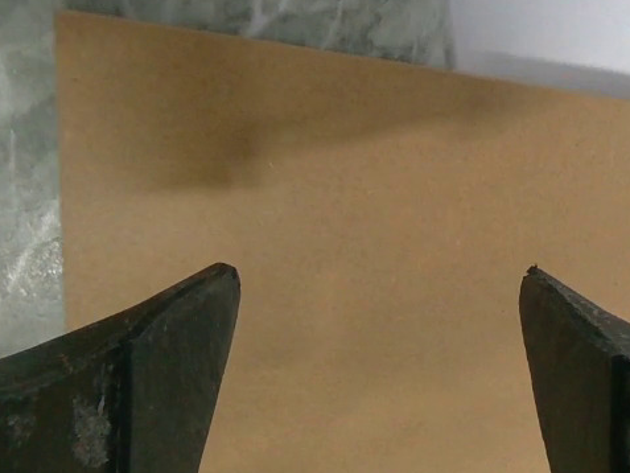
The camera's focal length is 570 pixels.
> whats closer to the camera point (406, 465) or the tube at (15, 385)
There isn't a tube in this view.
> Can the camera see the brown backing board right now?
yes
